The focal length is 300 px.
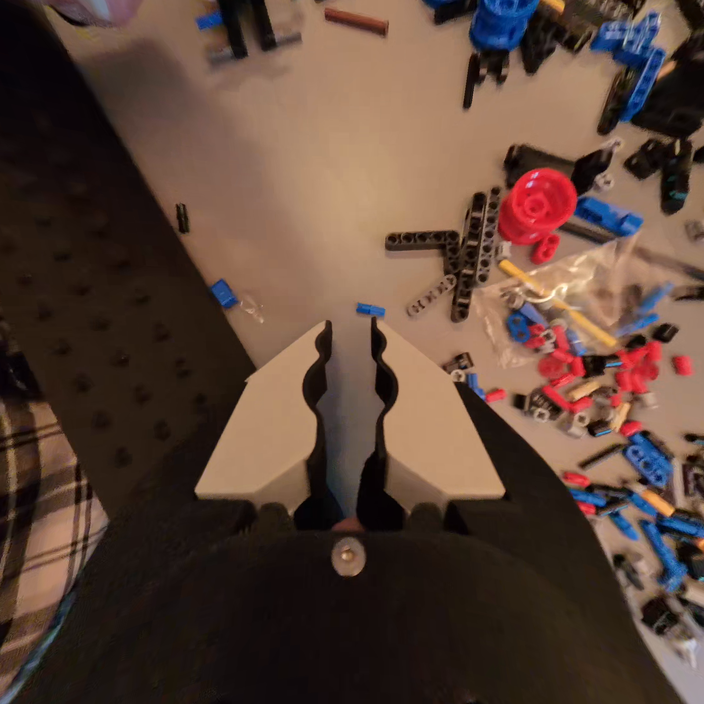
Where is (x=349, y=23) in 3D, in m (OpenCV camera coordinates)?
(-0.001, -0.196, 0.176)

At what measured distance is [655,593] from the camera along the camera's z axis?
0.15 meters

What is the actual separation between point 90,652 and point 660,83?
1.003ft

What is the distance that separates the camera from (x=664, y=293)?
0.16 meters

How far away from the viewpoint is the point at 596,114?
167 millimetres

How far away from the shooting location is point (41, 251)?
154mm

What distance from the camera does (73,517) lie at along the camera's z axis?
6.82 inches

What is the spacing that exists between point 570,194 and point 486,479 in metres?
0.15

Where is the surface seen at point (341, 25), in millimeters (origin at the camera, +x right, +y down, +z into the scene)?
(-6, -197, 178)

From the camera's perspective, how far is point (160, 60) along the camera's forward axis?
0.18 metres

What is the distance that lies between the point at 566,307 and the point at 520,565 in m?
0.15

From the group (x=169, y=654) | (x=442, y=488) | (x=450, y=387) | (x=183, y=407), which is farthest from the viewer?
(x=183, y=407)

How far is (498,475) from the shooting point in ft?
0.22

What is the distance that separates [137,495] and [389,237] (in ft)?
0.49

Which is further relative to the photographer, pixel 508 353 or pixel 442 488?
pixel 508 353

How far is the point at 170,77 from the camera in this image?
18.0 centimetres

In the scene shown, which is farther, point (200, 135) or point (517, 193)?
point (200, 135)
